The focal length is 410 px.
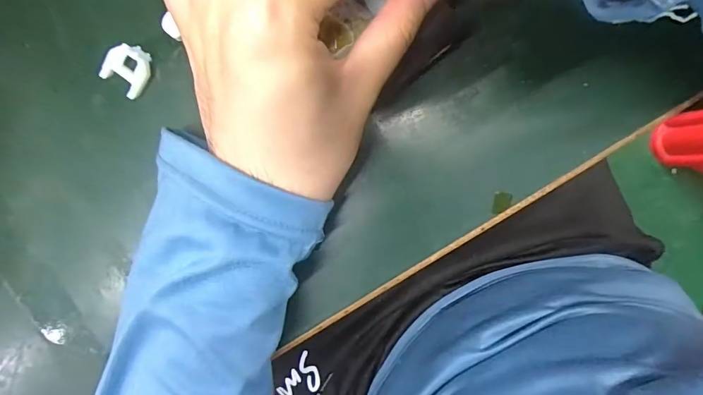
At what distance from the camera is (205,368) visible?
6.87 inches

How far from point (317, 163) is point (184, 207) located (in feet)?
0.202

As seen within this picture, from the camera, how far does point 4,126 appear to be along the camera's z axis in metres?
0.334

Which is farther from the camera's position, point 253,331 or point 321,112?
point 253,331

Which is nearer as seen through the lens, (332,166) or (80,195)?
(332,166)

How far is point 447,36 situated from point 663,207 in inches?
42.70

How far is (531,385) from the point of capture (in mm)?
275

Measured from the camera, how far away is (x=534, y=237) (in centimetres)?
38.6

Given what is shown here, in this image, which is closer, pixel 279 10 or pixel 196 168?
pixel 279 10

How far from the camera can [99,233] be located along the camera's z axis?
0.431 m

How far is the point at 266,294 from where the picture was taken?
6.78 inches

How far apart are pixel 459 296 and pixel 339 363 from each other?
0.451 feet

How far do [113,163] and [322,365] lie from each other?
338 millimetres

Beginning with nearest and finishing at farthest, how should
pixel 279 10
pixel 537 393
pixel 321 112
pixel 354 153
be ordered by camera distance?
pixel 279 10 < pixel 321 112 < pixel 354 153 < pixel 537 393

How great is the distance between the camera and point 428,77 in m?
0.219

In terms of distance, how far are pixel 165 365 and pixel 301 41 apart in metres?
0.147

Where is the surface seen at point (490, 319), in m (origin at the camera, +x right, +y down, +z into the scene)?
(0.112, 0.099, 0.335)

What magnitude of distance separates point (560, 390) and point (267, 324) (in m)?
0.197

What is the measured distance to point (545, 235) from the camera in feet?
1.258

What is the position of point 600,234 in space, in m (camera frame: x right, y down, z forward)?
(0.221, 0.033, 0.368)

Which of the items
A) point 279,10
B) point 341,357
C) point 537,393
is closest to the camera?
point 279,10

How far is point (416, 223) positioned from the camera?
335mm

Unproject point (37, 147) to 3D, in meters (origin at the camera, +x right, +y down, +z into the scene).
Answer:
(-0.298, -0.048, 0.393)
